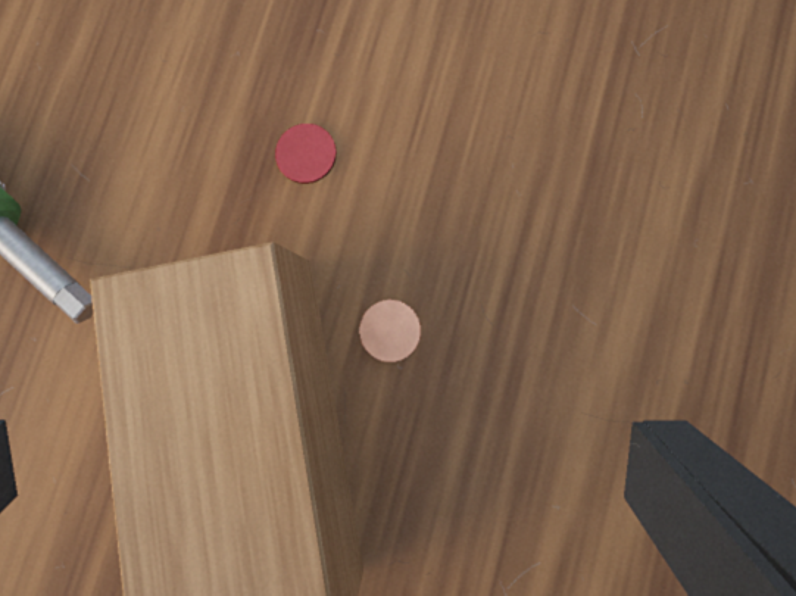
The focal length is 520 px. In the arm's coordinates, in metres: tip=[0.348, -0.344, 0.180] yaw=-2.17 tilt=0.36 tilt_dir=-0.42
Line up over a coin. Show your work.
Coin: at (390, 330)
Going straight down, the gripper lands at: (369, 387)
Offset right in the picture ~ 0.007 m
Offset up in the picture ~ 0.019 m
Picture right, in the arm's axes = (cos(yaw), sin(yaw)) = (cos(-2.17), sin(-2.17)) = (-0.564, -0.826)
Picture up, in the arm's axes = (-sin(yaw), cos(yaw)) = (0.826, -0.564)
Move = offset right * picture right + offset up * picture up = 0.007 * (-0.564, -0.826) + 0.019 * (0.826, -0.564) = (0.012, -0.016) m
Target = tip + move = (0.348, -0.344) + (0.012, -0.016) = (0.360, -0.360) m
Length of the move = sqrt(0.012**2 + (-0.016)**2) = 0.02000 m
Lined up already (within 0.02 m)? 0.02000 >= 0.02, so no
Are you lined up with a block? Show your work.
Block: at (224, 430)
Going straight down, the gripper lands at: (369, 387)
Offset right in the picture ~ -0.031 m
Offset up in the picture ~ -0.004 m
Picture right, in the arm's axes = (cos(yaw), sin(yaw)) = (cos(-2.17), sin(-2.17)) = (-0.564, -0.826)
Picture up, in the arm's axes = (-sin(yaw), cos(yaw)) = (0.826, -0.564)
Move = offset right * picture right + offset up * picture up = -0.031 * (-0.564, -0.826) + (-0.004) * (0.826, -0.564) = (0.014, 0.028) m
Target = tip + move = (0.348, -0.344) + (0.014, 0.028) = (0.362, -0.316) m
Length of the move = sqrt(0.014**2 + 0.028**2) = 0.031 m
Lined up (within 0.02 m)? 0.031 >= 0.02, so no
